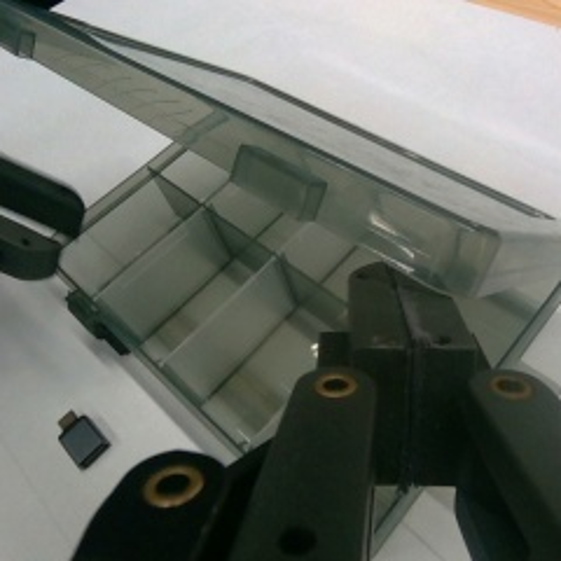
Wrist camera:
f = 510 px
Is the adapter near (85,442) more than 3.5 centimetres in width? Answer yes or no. no
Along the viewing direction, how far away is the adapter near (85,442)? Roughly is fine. about 21 centimetres
